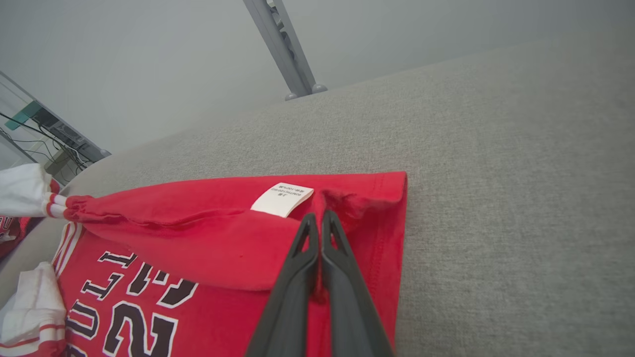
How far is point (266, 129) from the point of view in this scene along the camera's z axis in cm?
30.1

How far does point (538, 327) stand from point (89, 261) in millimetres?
367

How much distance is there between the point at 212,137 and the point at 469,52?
499 millimetres

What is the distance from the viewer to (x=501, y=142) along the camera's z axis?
0.16 metres

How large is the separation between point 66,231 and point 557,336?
0.47 meters

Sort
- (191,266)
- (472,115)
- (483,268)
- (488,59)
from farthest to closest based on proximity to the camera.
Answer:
1. (488,59)
2. (472,115)
3. (191,266)
4. (483,268)

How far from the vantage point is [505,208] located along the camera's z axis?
5.22 inches

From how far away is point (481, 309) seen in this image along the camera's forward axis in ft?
0.36

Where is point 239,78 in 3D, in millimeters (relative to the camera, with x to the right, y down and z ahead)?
(-199, -313, 629)

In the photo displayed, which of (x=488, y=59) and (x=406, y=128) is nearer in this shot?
(x=406, y=128)

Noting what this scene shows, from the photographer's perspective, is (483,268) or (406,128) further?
(406,128)

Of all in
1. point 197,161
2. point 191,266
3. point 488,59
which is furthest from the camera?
point 197,161

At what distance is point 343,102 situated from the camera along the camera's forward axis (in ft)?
0.93

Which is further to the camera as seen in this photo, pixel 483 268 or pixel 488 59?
pixel 488 59

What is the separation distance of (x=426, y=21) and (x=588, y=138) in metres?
0.42

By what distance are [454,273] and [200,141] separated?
1.166ft

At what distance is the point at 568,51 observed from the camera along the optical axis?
0.20 metres

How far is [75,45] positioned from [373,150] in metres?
0.94

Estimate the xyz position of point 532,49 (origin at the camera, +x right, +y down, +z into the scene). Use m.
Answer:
(0.210, -0.146, 0.225)

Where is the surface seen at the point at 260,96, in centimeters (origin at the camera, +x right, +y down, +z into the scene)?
(-15.1, -27.8, 65.8)

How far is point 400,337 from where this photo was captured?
0.372 ft

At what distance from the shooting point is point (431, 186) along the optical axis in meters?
0.16

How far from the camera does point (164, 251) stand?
16.9 centimetres
